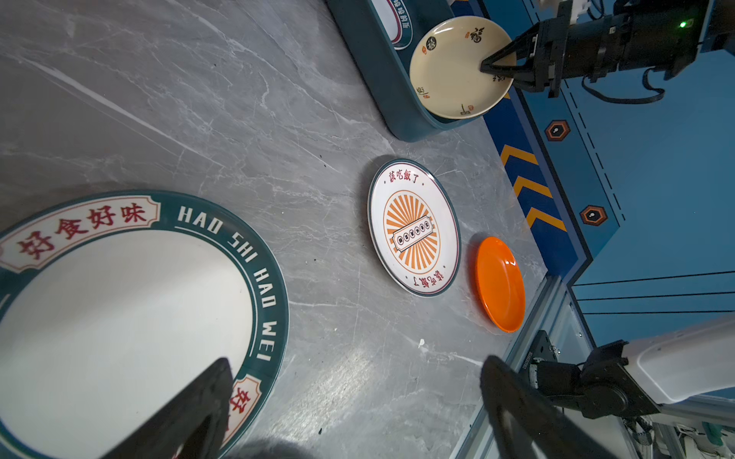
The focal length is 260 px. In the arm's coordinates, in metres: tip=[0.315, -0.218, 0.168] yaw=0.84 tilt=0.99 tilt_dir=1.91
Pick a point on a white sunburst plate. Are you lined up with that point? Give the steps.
White sunburst plate: at (412, 218)
Spot straight below the gripper: (253, 348)
Error right in the picture ≈ 0.199 m
Error up in the picture ≈ 0.150 m
Picture right, in the arm's axes = (cos(yaw), sin(yaw)) = (cos(0.84), sin(0.84)) = (0.667, 0.745)
Picture up, in the arm's axes = (-sin(yaw), cos(yaw)) = (-0.745, 0.667)
Move = error right * picture right + error up * picture up = 0.199 * (0.667, 0.745) + 0.150 * (-0.745, 0.667) = (0.021, 0.248) m
New position = tip + move = (0.315, -0.218) + (0.021, 0.248) = (0.336, 0.030) m
Length of the move = sqrt(0.021^2 + 0.248^2) = 0.249 m
Lined up (within 0.02 m)? 0.249 >= 0.02, so no
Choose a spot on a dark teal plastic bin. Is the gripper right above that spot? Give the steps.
Dark teal plastic bin: at (384, 64)
Spot straight below the gripper: (253, 348)
Error right in the picture ≈ 0.110 m
Error up in the picture ≈ 0.319 m
Picture right, in the arm's axes = (cos(yaw), sin(yaw)) = (cos(0.84), sin(0.84)) = (0.667, 0.745)
Picture up, in the arm's axes = (-sin(yaw), cos(yaw)) = (-0.745, 0.667)
Move = error right * picture right + error up * picture up = 0.110 * (0.667, 0.745) + 0.319 * (-0.745, 0.667) = (-0.164, 0.295) m
New position = tip + move = (0.315, -0.218) + (-0.164, 0.295) = (0.151, 0.077) m
Length of the move = sqrt((-0.164)^2 + 0.295^2) = 0.338 m
Lined up (within 0.02 m)? 0.338 >= 0.02, so no
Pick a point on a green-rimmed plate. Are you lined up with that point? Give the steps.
Green-rimmed plate: at (144, 287)
Spot straight below the gripper: (253, 348)
Error right in the picture ≈ -0.078 m
Error up in the picture ≈ 0.039 m
Picture right, in the arm's axes = (cos(yaw), sin(yaw)) = (cos(0.84), sin(0.84)) = (0.667, 0.745)
Picture up, in the arm's axes = (-sin(yaw), cos(yaw)) = (-0.745, 0.667)
Move = error right * picture right + error up * picture up = -0.078 * (0.667, 0.745) + 0.039 * (-0.745, 0.667) = (-0.081, -0.032) m
New position = tip + move = (0.315, -0.218) + (-0.081, -0.032) = (0.234, -0.250) m
Length of the move = sqrt((-0.081)^2 + (-0.032)^2) = 0.087 m
Lined up (within 0.02 m)? 0.087 >= 0.02, so no
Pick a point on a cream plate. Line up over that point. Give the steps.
Cream plate: at (458, 93)
Spot straight below the gripper: (253, 348)
Error right in the picture ≈ 0.243 m
Error up in the picture ≈ 0.334 m
Picture right, in the arm's axes = (cos(yaw), sin(yaw)) = (cos(0.84), sin(0.84)) = (0.667, 0.745)
Picture up, in the arm's axes = (-sin(yaw), cos(yaw)) = (-0.745, 0.667)
Move = error right * picture right + error up * picture up = 0.243 * (0.667, 0.745) + 0.334 * (-0.745, 0.667) = (-0.087, 0.404) m
New position = tip + move = (0.315, -0.218) + (-0.087, 0.404) = (0.228, 0.186) m
Length of the move = sqrt((-0.087)^2 + 0.404^2) = 0.413 m
Lined up before moving (within 0.02 m)? 0.413 >= 0.02, so no
